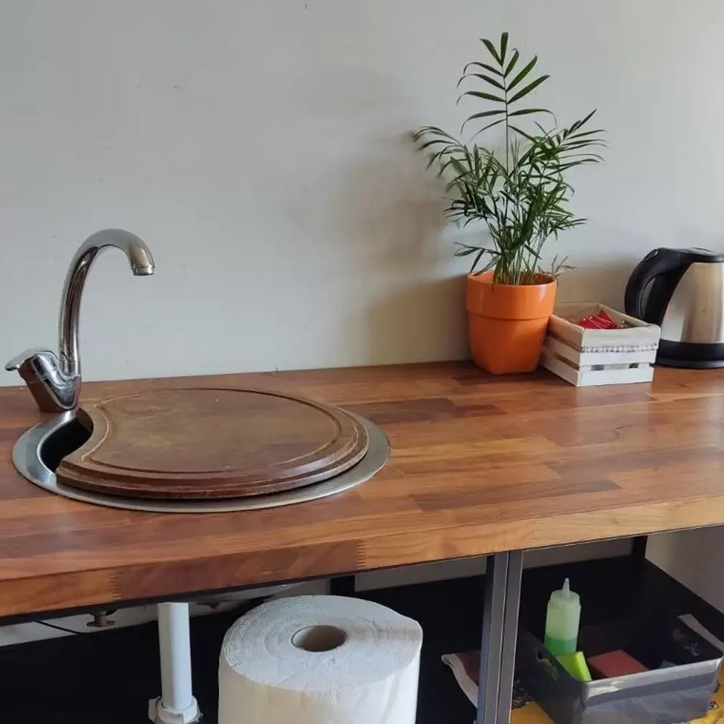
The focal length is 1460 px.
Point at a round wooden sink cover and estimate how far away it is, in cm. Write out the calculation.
Position in the image: (210, 442)
Endpoints: (59, 462), (364, 436)
Apparent span = √((364 - 59)² + (462 - 436)²) = 306 px
Physical span ≈ 36.8 cm
Distance = focal length × physical span / apparent span = 1460 × 36.8 / 306 = 175.6 cm
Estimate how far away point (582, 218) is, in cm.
220.7
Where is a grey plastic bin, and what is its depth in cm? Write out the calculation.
Position in the image: (624, 693)
Endpoints: (517, 685), (718, 669)
Apparent span = √((718 - 517)² + (685 - 669)²) = 202 px
Physical span ≈ 27.9 cm
Distance = focal length × physical span / apparent span = 1460 × 27.9 / 202 = 201.7 cm
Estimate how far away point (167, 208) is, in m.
1.981
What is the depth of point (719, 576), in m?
2.468
